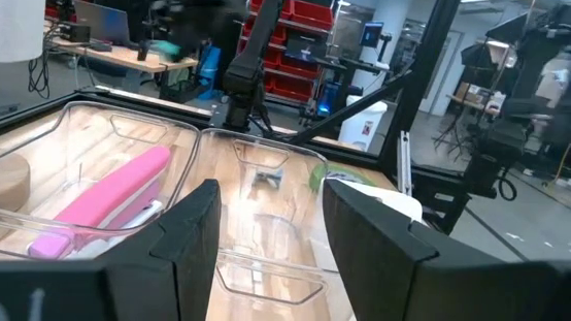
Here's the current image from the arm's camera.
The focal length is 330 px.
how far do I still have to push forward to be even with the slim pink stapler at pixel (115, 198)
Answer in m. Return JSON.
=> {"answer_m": 0.181}
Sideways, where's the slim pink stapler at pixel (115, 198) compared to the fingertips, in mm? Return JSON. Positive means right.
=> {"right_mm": -133}
